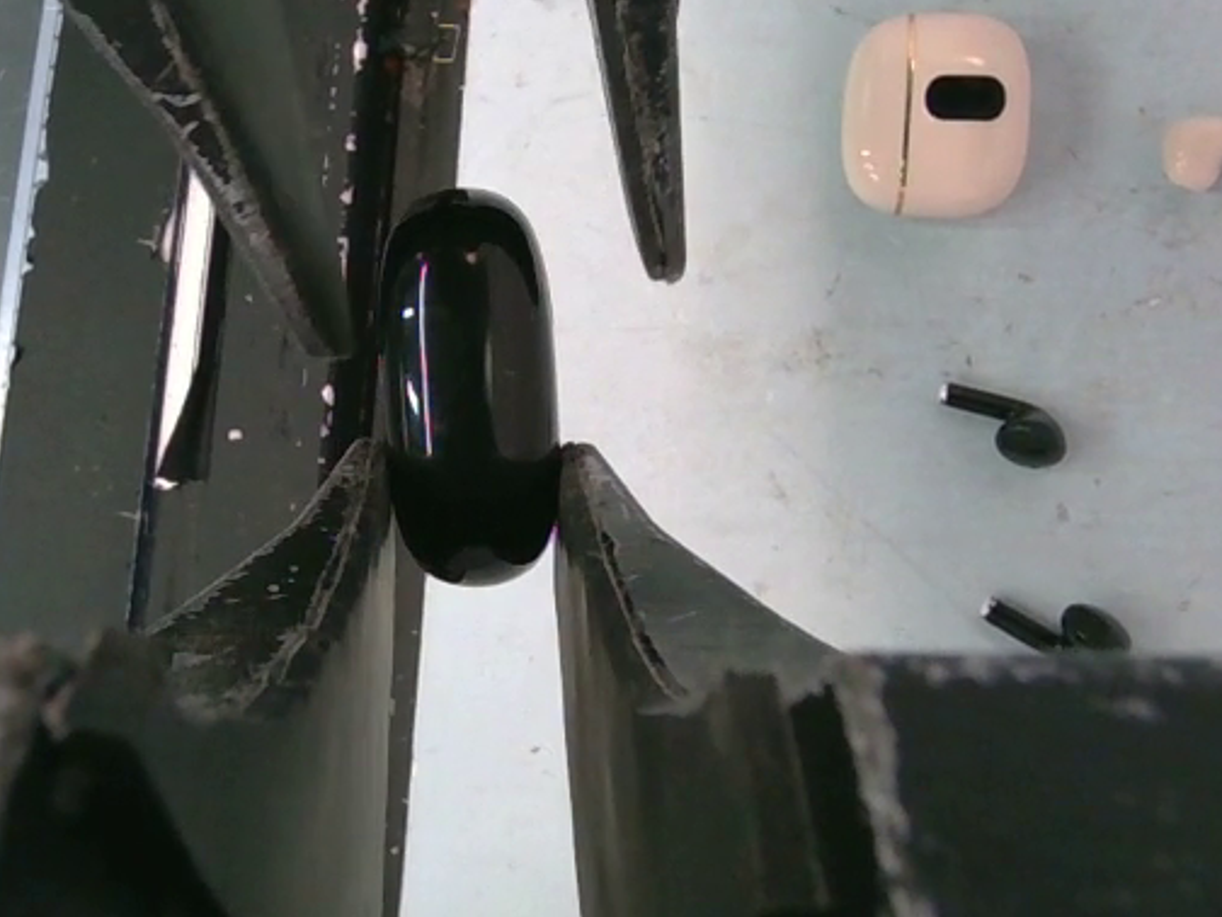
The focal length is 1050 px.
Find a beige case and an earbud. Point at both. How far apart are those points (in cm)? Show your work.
Beige case: pixel (932, 168), depth ≈ 26.1 cm
Earbud: pixel (1026, 437), depth ≈ 25.4 cm
Gap in the image plane ≈ 7.0 cm
Depth gap = 26.1 - 25.4 = 0.7 cm
Straight-line distance = √(gap in the image plane² + depth gap²) = √(7.0² + 0.7²) = 7.0 cm
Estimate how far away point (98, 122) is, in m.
0.36
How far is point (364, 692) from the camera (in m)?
0.09
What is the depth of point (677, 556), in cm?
10.1
